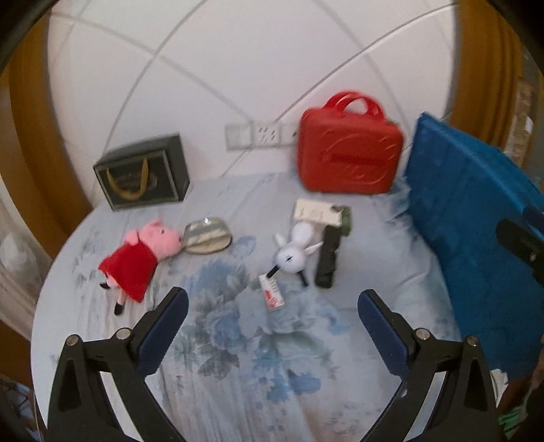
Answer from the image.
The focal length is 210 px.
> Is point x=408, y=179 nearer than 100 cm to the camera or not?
yes
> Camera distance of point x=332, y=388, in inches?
10.2 in
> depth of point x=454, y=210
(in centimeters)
31.5 cm
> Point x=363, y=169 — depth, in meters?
0.538 m
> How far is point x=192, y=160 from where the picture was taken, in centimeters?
63.2 cm
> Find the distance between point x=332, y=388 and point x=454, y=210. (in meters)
0.407 m
